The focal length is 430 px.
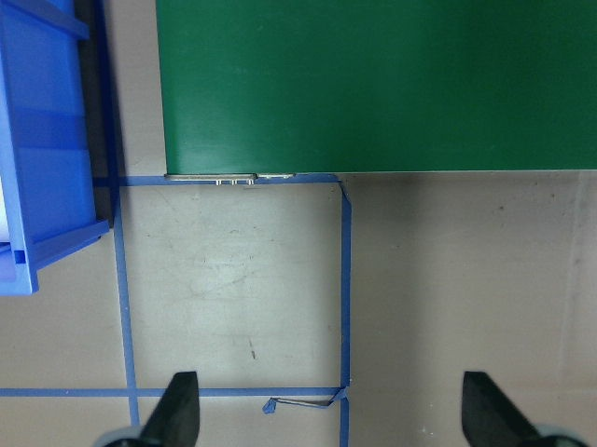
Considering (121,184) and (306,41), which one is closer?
(306,41)

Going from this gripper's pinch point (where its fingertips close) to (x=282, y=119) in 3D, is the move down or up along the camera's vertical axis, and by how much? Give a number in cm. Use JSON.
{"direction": "up", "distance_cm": 14.7}

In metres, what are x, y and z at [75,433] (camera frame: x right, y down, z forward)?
(-0.261, 0.242, 0.499)

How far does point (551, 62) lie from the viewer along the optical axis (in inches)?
14.17

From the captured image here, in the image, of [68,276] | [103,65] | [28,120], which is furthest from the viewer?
[68,276]

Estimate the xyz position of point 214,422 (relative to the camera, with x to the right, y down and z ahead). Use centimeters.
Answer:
(-9.9, 22.6, 49.5)

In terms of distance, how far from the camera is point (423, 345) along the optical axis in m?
0.48

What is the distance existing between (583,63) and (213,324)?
0.43m

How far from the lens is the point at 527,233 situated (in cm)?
45.5

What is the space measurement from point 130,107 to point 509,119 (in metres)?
0.36

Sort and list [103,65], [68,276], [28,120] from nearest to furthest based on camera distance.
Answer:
[28,120] → [103,65] → [68,276]

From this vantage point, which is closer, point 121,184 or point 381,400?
point 121,184

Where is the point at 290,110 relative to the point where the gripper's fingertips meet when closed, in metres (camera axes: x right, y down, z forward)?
(-0.021, -0.155, 0.206)

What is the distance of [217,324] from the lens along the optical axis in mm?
474

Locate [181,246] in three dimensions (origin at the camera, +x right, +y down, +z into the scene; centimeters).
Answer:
(-12.7, 2.2, 45.9)

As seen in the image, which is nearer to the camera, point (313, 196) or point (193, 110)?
point (193, 110)

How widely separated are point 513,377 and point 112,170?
48.9cm

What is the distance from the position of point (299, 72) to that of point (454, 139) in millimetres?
143

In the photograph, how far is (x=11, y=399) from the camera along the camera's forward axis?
49.1 cm

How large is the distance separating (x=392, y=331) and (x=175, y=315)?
0.779 feet

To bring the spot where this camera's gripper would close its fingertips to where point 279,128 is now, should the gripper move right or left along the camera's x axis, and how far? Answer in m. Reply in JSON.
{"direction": "left", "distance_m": 0.031}

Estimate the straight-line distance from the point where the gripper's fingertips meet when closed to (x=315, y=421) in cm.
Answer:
37.3

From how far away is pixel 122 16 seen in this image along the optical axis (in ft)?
1.37

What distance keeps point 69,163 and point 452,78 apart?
34.9 centimetres

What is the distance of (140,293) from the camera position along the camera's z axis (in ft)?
1.54

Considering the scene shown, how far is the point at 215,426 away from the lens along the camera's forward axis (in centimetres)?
49.6

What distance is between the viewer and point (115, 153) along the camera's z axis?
17.36 inches
